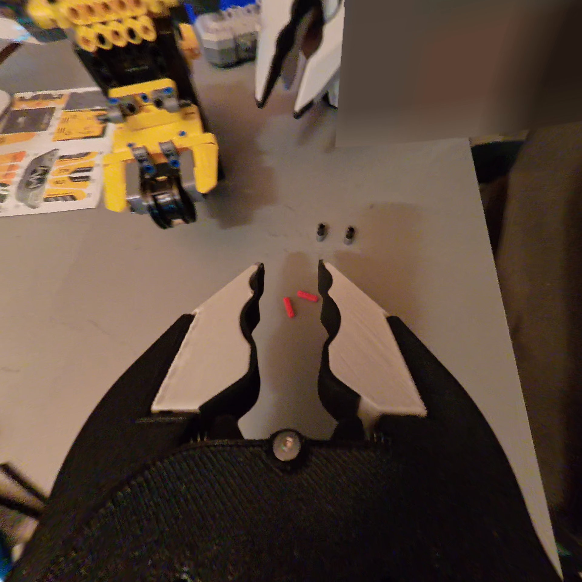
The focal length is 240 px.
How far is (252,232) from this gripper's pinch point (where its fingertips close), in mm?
78

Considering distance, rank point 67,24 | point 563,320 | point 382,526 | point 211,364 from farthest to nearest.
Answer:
1. point 563,320
2. point 67,24
3. point 211,364
4. point 382,526

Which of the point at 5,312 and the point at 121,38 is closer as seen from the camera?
the point at 121,38

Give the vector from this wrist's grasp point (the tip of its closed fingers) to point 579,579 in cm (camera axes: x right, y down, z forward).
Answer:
(20.1, 21.6, 1.8)

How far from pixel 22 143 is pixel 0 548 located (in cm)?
34.2

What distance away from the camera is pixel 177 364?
0.075 meters

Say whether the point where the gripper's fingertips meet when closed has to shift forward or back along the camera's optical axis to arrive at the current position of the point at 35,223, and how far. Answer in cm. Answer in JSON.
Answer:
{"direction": "forward", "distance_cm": 6.4}

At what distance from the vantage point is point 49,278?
0.196 metres

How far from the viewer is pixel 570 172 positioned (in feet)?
0.615

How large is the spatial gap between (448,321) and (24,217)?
1.212 feet

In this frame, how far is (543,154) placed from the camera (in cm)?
20.8

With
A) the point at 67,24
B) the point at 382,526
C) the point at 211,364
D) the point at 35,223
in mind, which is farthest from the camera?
the point at 35,223

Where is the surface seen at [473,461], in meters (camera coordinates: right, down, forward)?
(0.040, 0.037, 0.053)

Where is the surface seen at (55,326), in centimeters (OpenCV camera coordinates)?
(-17.4, 2.6, 18.0)

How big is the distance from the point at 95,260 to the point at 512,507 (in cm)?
26.6

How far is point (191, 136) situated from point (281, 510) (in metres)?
0.186

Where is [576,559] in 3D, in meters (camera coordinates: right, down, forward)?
(0.190, 0.178, 0.162)

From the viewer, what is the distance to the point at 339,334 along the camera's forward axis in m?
0.085

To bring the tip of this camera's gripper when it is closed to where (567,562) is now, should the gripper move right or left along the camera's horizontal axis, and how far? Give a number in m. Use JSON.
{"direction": "right", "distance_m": 0.189}

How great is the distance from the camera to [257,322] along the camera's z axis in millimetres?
114

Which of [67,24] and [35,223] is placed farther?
[35,223]

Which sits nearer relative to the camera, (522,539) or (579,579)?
(522,539)

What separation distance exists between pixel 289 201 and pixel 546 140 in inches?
8.85

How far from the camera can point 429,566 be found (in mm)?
38

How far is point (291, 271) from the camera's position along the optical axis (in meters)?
0.199

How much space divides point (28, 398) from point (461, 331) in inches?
11.87

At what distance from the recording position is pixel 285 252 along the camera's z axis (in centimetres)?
20.6
